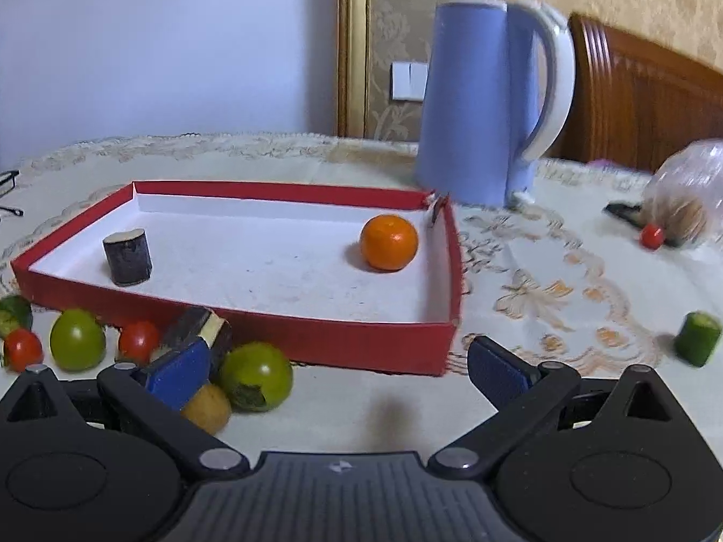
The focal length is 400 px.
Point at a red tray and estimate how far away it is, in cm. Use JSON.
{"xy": [376, 337], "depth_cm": 19.0}
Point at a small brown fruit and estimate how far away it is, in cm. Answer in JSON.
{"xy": [209, 407], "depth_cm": 15.6}
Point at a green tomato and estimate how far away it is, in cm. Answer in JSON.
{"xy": [258, 376], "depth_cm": 16.7}
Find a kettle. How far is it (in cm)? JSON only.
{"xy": [478, 101], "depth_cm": 38.3}
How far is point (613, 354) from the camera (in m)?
0.20
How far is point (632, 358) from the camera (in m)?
0.20
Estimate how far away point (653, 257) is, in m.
0.31
